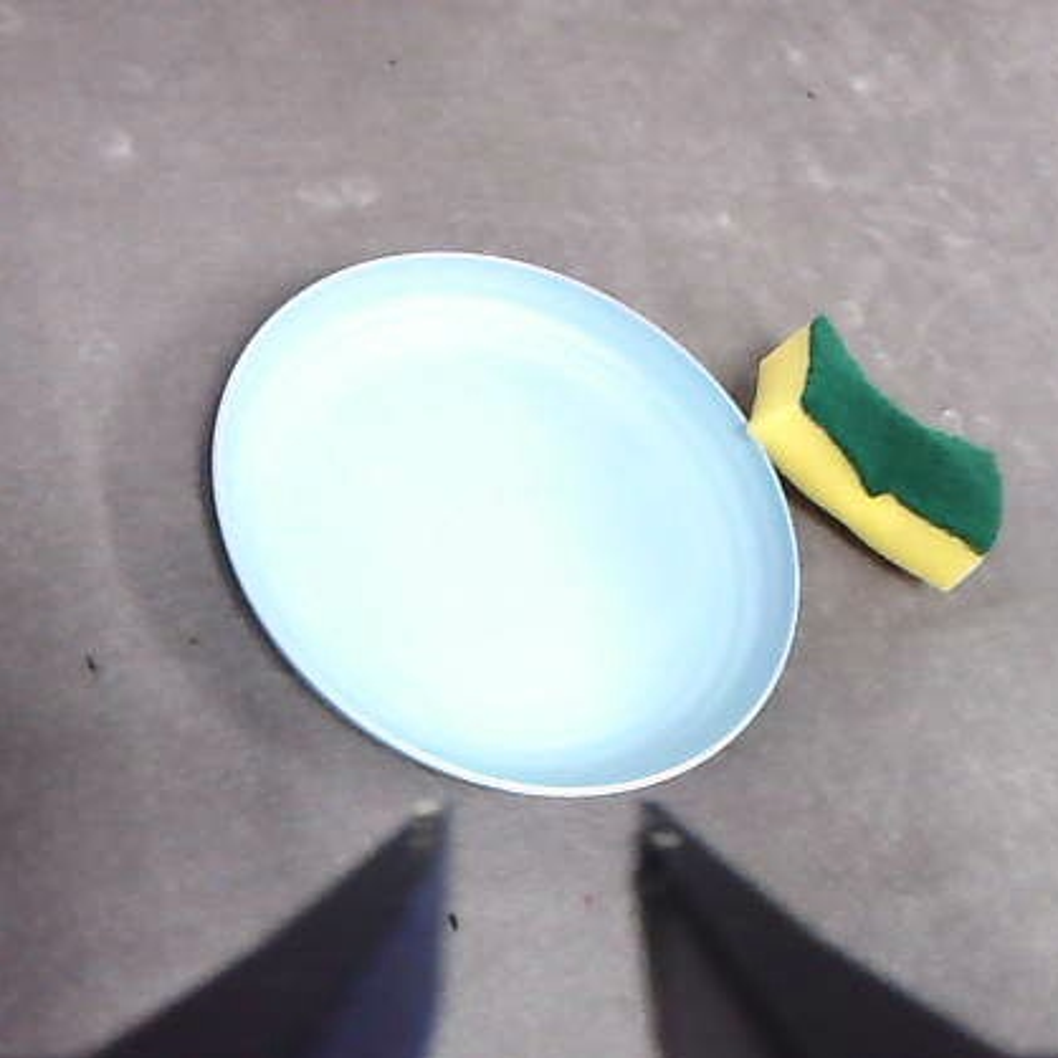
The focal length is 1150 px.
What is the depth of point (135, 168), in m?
0.412
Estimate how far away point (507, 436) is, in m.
0.411
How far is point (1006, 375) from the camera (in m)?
0.549
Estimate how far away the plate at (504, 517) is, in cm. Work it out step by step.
Physical size: about 20.0 cm
Edges: (287, 306), (723, 742)
Size in pixels = sqrt((723 - 287)^2 + (742 - 306)^2) = 617 px
Distance = focal length * physical size / size in pixels = 1150 * 20.0 / 617 = 37.3 cm
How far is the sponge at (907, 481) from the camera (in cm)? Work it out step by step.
Physical size: about 11.3 cm
Edges: (762, 361), (988, 549)
Size in pixels = sqrt((988 - 762)^2 + (549 - 361)^2) = 294 px
Distance = focal length * physical size / size in pixels = 1150 * 11.3 / 294 = 44.2 cm
